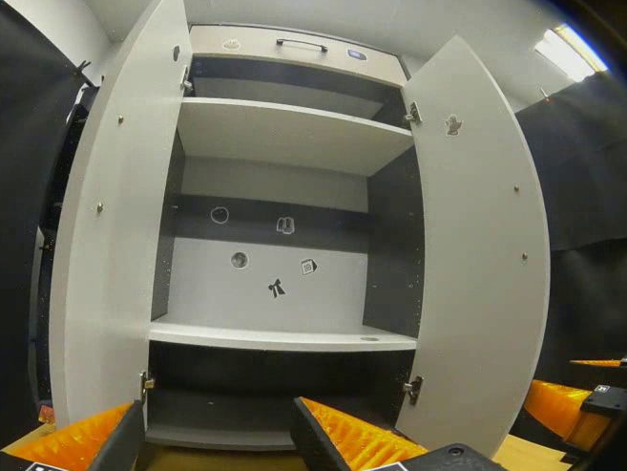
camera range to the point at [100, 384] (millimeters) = 201
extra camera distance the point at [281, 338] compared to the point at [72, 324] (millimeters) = 291
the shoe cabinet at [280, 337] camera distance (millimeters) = 464
